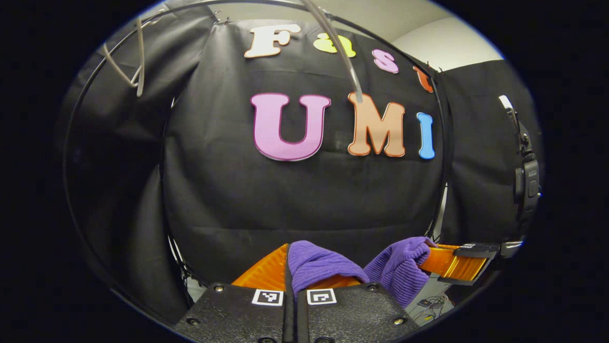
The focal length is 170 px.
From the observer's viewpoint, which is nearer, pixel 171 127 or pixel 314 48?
pixel 171 127

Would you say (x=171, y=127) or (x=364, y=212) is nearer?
(x=171, y=127)

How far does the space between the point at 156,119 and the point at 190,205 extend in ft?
1.177

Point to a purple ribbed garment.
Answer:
[321, 264]

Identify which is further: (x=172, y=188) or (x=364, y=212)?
(x=364, y=212)

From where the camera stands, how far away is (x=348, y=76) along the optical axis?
592mm

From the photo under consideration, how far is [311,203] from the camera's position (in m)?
0.568

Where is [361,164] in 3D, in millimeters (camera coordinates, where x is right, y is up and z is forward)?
(216, 28, 602)

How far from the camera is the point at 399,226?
64.9cm

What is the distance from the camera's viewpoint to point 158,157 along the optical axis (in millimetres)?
419

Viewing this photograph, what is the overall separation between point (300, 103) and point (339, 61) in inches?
13.46

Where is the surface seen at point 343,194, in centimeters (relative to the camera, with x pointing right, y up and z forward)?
(14.5, -9.7, 59.2)

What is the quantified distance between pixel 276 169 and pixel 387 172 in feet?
1.457

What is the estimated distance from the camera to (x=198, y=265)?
475mm

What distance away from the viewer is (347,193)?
1.954 feet

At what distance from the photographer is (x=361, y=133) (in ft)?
1.935

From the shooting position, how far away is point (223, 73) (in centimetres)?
49.5

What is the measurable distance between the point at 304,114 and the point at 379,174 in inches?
15.44
